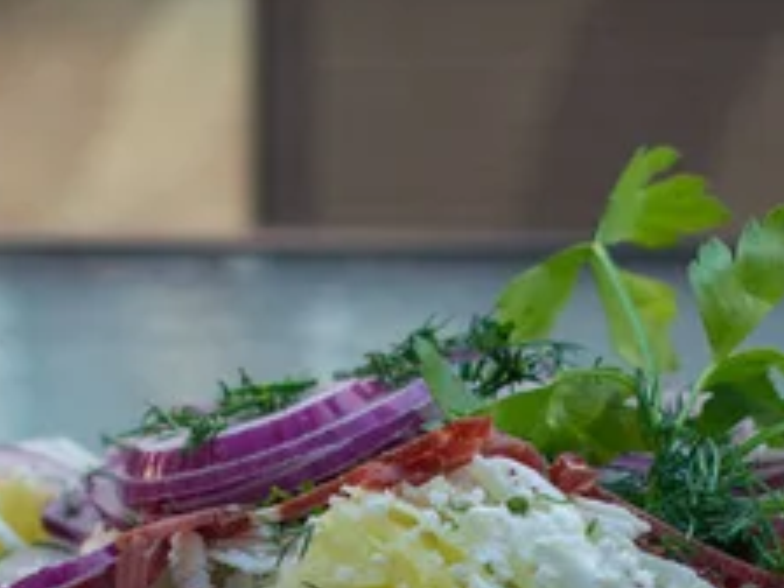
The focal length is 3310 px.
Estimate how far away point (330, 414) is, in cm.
54.3
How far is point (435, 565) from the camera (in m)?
0.475
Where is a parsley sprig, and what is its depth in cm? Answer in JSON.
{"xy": [750, 407], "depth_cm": 55.6}
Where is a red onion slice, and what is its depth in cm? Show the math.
Position in the image: (281, 456)
Edge pixels: (131, 505), (428, 411)
Span in pixels = sqrt((428 - 131)**2 + (505 - 411)**2) = 312 px
Actual span ~ 5.1 cm
Depth = focal length * actual span / span in pixels = 3310 * 5.1 / 312 = 54.1 cm
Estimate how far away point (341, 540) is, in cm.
48.3
